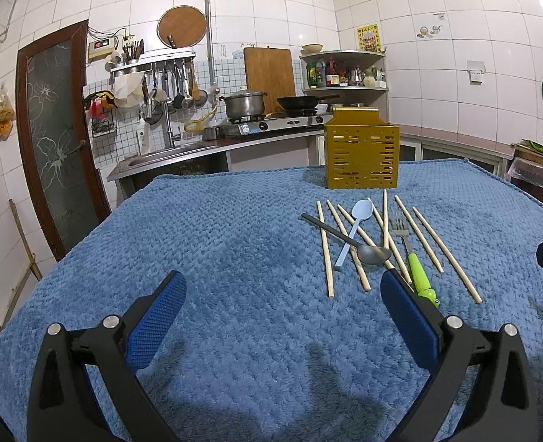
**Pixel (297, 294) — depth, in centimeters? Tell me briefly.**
Somewhere near 22.2 centimetres.

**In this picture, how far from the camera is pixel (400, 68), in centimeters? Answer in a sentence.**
I'd say 141.7 centimetres.

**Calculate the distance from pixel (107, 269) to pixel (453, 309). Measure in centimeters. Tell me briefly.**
41.3 centimetres

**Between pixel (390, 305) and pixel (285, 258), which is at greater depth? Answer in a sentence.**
That would be pixel (285, 258).

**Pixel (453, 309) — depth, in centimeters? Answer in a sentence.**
The depth is 16.3 centimetres.

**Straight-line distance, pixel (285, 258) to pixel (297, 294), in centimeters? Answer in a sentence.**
I get 6.1 centimetres.

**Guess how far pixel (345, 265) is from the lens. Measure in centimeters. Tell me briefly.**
25.1 centimetres, roughly.

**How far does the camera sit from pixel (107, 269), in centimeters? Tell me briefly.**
Roughly 26.8 centimetres.

